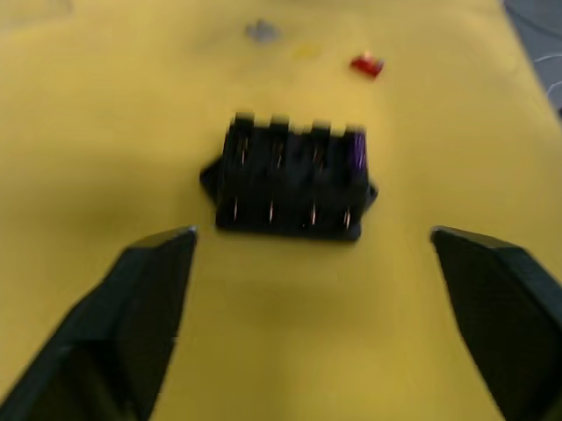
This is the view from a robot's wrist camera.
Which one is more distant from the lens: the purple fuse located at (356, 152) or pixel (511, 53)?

Pixel (511, 53), by depth.

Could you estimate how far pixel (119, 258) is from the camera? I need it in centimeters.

It's 7.1 centimeters away.

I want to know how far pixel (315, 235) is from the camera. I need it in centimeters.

14.5 centimeters from the camera.

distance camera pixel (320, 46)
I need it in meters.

About 0.216 meters.

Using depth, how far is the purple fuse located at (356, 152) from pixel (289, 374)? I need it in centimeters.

They're about 8.7 centimeters apart.

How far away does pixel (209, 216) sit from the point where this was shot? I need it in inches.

I'd estimate 5.9 inches.

